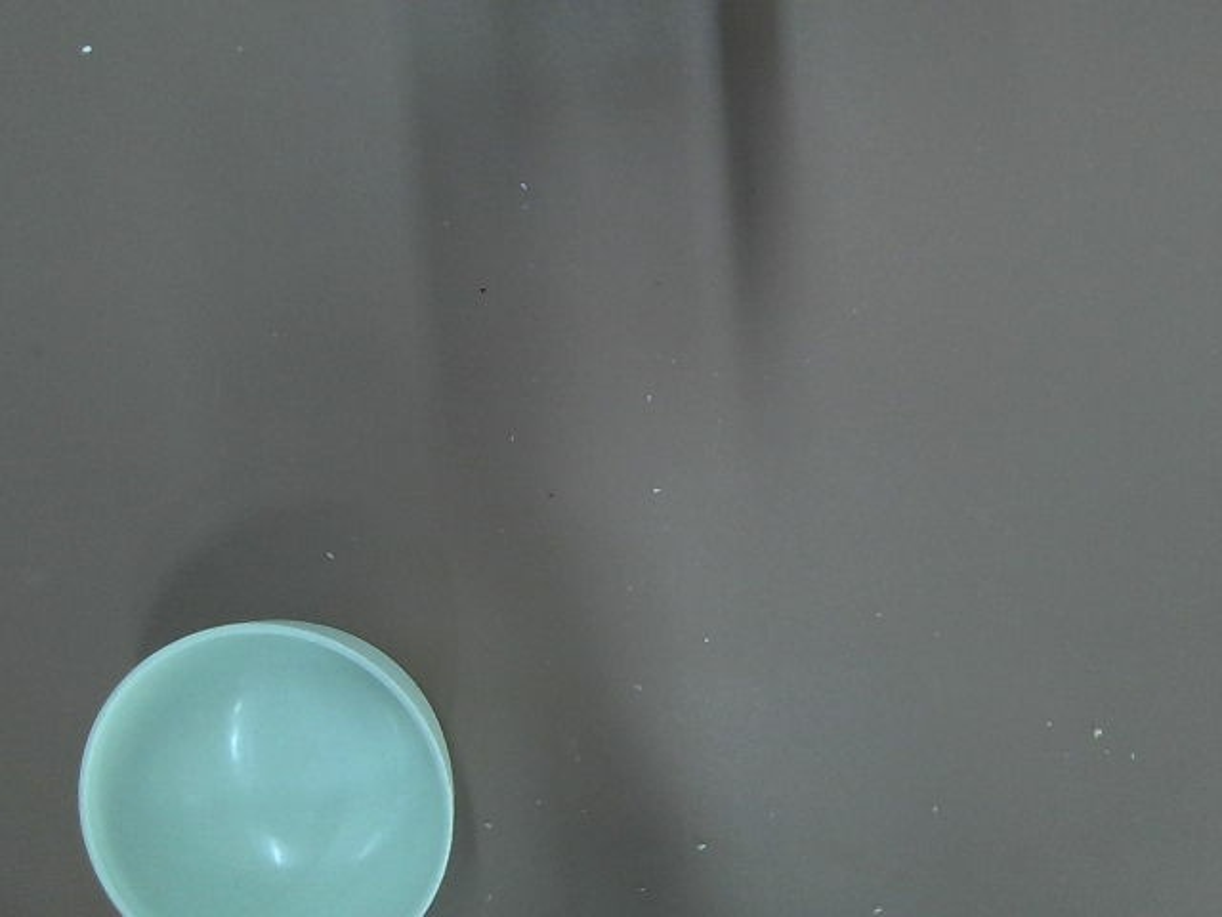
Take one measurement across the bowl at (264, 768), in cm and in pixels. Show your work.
Actual size ≈ 13.0 cm
Edge pixels: (83, 768), (449, 768)
Size in the image = 449 - 83 = 366 px
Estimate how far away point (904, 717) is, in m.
0.356
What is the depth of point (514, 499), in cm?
35.5
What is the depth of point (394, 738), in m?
0.360
